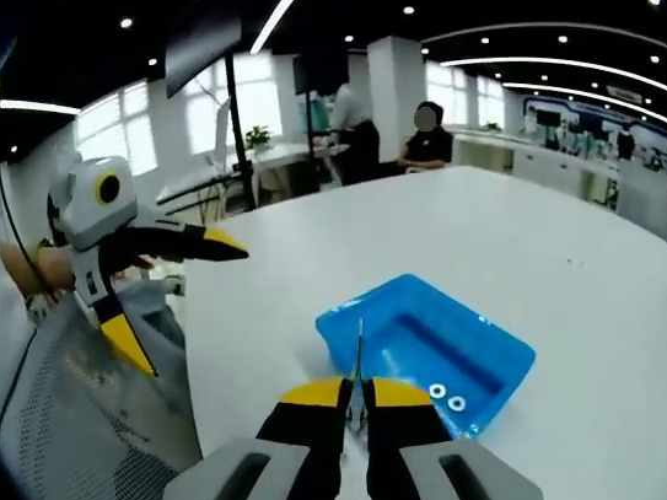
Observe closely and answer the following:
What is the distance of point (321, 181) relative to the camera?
8.199 feet

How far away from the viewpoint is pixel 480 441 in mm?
144

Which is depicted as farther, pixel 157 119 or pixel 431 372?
pixel 157 119

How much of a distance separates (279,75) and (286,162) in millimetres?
2723

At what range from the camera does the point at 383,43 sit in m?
3.16

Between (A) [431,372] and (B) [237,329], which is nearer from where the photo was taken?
(A) [431,372]

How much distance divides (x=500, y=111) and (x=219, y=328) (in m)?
6.94

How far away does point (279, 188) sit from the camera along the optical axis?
110.35 inches

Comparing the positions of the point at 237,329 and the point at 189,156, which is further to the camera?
the point at 189,156

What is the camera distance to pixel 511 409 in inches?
6.29

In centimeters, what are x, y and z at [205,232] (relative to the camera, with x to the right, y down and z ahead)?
(-12.0, -1.6, 22.3)

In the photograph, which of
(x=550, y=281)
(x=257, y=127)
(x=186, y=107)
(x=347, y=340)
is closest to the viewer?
(x=347, y=340)

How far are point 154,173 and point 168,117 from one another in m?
0.91

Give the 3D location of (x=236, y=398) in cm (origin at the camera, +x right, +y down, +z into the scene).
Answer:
(-9.9, 14.6, 21.6)

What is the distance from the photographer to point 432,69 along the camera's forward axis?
4037 mm

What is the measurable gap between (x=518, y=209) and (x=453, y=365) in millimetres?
554

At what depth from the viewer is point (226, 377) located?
239mm

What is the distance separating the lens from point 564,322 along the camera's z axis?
8.86 inches

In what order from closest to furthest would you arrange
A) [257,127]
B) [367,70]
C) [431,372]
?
[431,372]
[257,127]
[367,70]

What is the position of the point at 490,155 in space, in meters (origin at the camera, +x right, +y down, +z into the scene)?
(2.167, -1.344, 2.981)

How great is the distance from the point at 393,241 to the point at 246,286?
269 mm

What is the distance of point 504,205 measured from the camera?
591 mm

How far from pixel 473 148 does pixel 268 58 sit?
11.472ft
